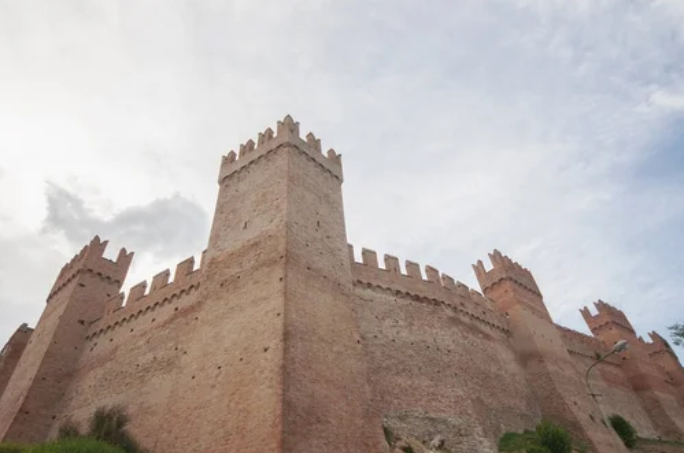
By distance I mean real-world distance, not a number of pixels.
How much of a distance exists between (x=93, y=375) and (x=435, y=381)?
13.9 metres

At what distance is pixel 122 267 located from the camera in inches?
982

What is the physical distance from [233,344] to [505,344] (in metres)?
15.2

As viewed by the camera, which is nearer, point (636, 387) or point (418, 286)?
point (418, 286)

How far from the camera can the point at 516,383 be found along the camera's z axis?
73.9ft

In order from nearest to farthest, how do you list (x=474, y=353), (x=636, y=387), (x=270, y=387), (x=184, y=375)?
(x=270, y=387), (x=184, y=375), (x=474, y=353), (x=636, y=387)

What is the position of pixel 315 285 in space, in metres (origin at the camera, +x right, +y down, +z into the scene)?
(-0.86, 1.92, 15.86)

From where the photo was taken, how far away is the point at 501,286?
1070 inches

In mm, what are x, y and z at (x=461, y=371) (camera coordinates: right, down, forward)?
(4874, 5971, 20191)

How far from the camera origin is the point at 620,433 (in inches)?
962

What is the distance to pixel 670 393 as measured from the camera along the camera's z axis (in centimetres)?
3390

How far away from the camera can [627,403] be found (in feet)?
100

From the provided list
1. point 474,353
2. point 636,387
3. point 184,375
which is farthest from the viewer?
point 636,387

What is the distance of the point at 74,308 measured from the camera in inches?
881

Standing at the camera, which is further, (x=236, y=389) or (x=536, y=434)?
(x=536, y=434)

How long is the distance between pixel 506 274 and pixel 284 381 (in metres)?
18.3

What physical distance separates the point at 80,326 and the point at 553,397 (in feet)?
71.9

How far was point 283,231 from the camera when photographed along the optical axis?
16.5 meters

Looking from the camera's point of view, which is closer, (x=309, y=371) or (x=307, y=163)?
(x=309, y=371)

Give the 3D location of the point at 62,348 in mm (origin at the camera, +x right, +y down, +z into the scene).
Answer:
(-12372, 5396, 21079)

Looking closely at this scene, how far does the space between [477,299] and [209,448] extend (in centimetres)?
1653

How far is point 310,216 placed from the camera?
1807 cm

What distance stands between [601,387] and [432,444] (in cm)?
1771
